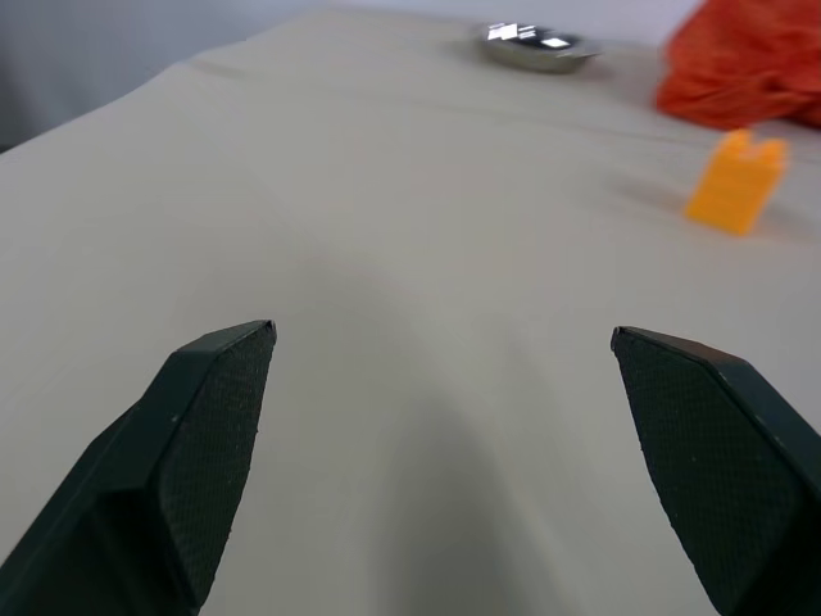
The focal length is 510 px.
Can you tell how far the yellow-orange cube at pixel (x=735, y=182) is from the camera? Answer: Approx. 0.25 meters
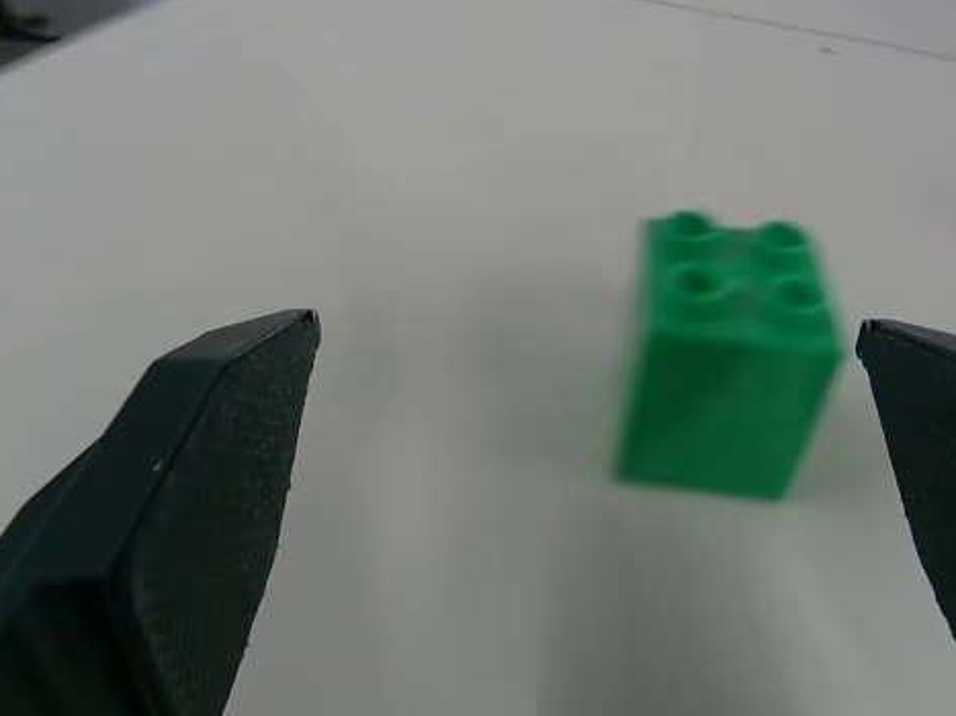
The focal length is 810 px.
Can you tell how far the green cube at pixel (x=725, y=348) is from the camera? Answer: Approx. 0.13 meters
